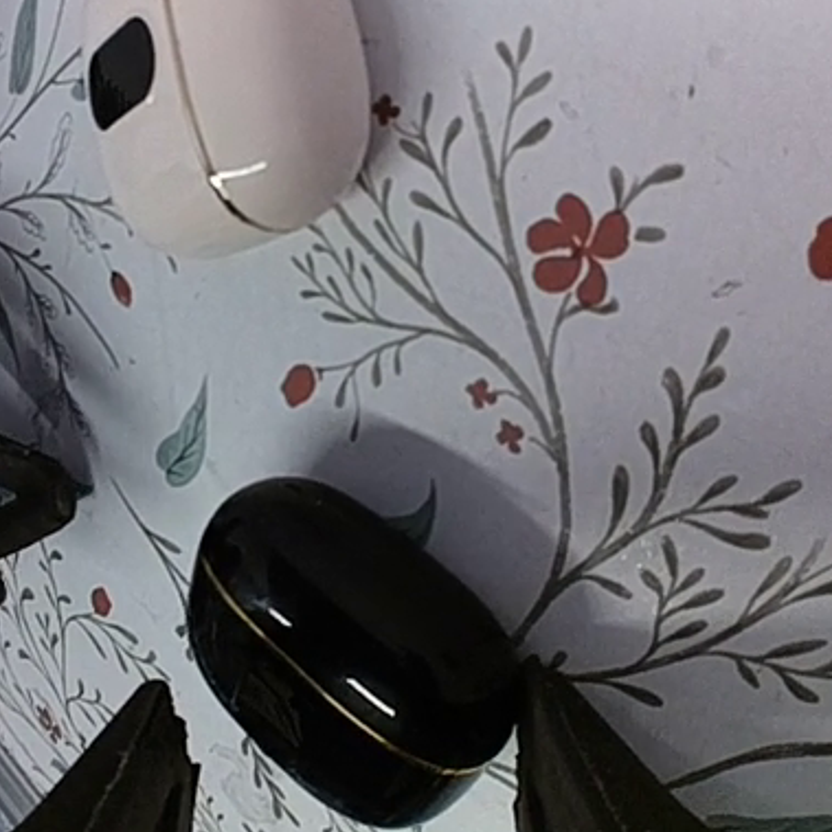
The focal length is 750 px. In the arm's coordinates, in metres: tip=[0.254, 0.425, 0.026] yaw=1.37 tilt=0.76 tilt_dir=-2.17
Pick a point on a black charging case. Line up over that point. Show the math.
Black charging case: at (350, 653)
Spot straight below the gripper: (351, 712)
Error right in the picture ~ 0.004 m
Error up in the picture ~ 0.014 m
Picture right, in the arm's axes = (cos(yaw), sin(yaw)) = (cos(1.37), sin(1.37)) = (0.199, 0.980)
Picture up, in the arm's axes = (-sin(yaw), cos(yaw)) = (-0.980, 0.199)
Move = error right * picture right + error up * picture up = 0.004 * (0.199, 0.980) + 0.014 * (-0.980, 0.199) = (-0.013, 0.007) m
New position = tip + move = (0.254, 0.425) + (-0.013, 0.007) = (0.241, 0.432) m
Length of the move = sqrt((-0.013)**2 + 0.007**2) = 0.015 m
Lined up before the move (within 0.02 m)? 0.015 < 0.02, so yes
